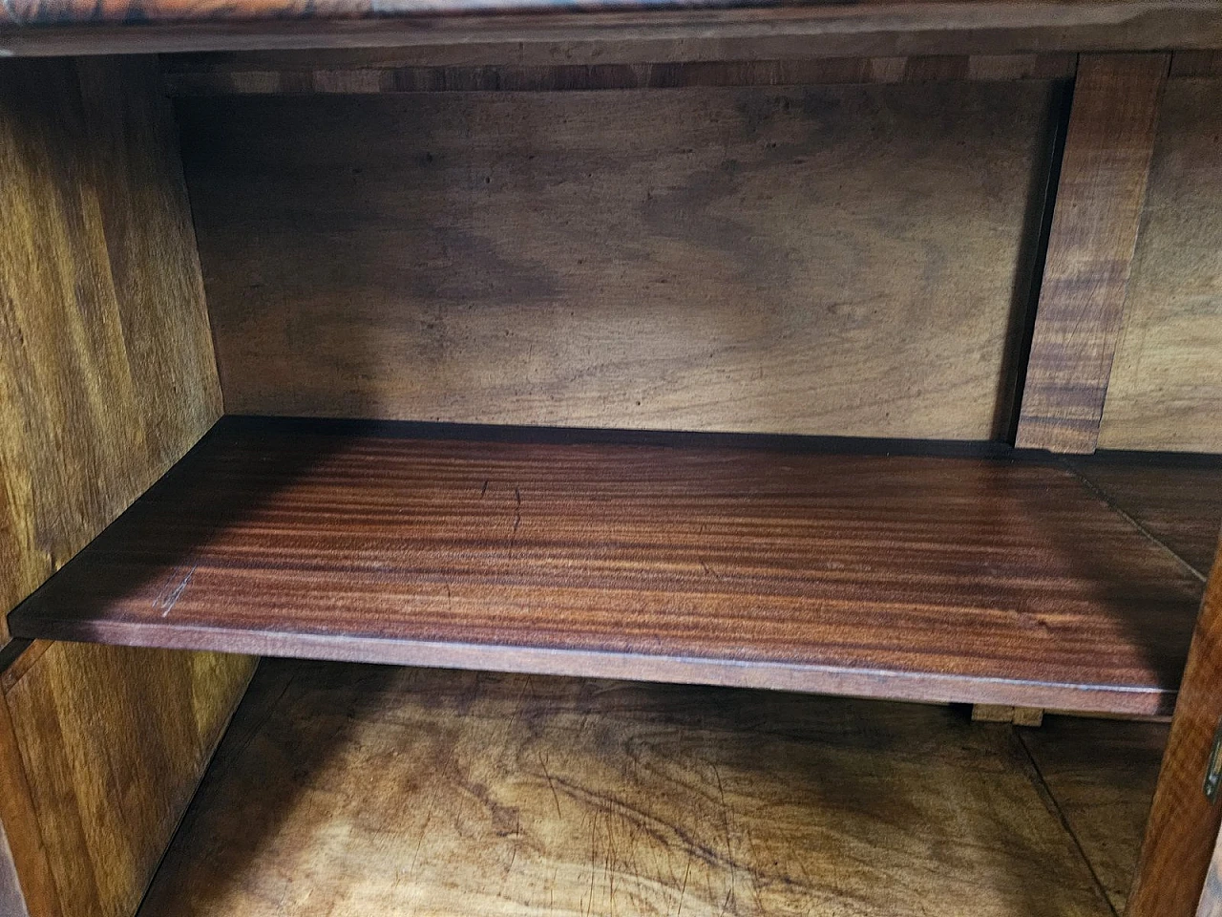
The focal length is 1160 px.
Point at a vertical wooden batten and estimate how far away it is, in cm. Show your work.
Location: (1090, 248)
Edges: (1054, 450), (1127, 57)
Apparent span = sqrt((1127 - 1054)^2 + (450 - 57)^2) = 400 px
True span ≈ 27.1 cm
Distance from the camera = focal length * true span / apparent span = 1160 * 27.1 / 400 = 78.6 cm
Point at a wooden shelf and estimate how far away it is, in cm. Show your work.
Location: (642, 565)
Edges: (18, 607), (1199, 590)
Apparent span = sqrt((1199 - 18)^2 + (607 - 590)^2) = 1181 px
True span ≈ 71.7 cm
Distance from the camera = focal length * true span / apparent span = 1160 * 71.7 / 1181 = 70.4 cm
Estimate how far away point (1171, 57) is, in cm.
74.9
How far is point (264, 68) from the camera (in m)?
0.817
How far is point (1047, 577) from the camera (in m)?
0.693
